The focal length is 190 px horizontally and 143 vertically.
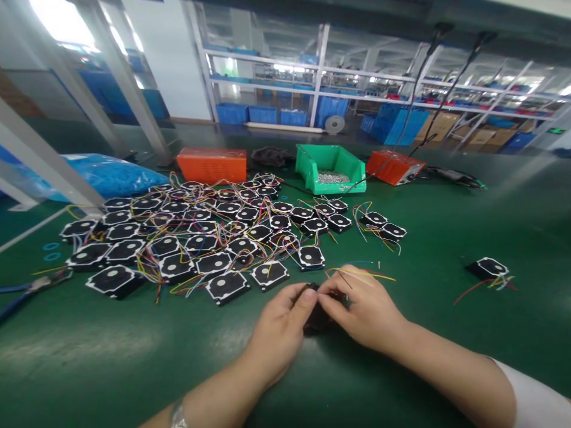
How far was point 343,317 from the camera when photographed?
18.3cm

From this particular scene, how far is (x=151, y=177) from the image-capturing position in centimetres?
51.6

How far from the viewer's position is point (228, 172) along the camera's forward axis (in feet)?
1.767

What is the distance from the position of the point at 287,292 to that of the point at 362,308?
0.305 feet

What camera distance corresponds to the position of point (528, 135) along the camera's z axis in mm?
5286

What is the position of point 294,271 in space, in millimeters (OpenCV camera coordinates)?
(17, 133, 329)

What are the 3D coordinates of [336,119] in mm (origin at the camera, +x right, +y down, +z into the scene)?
(1082, -2599, 3808)

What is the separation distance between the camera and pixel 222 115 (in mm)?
4372

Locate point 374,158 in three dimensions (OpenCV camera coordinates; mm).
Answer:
(319, -261, 636)

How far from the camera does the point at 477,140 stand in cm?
455.6

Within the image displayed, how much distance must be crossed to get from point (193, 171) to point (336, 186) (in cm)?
38.7

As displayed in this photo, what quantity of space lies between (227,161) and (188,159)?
90 millimetres

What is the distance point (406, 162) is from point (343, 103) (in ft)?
14.609

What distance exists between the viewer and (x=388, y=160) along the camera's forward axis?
60.9 centimetres

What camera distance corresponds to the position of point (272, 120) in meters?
4.237

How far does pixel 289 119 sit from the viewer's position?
13.814ft

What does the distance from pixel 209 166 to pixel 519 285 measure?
0.745 m

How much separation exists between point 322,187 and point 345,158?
0.200 metres
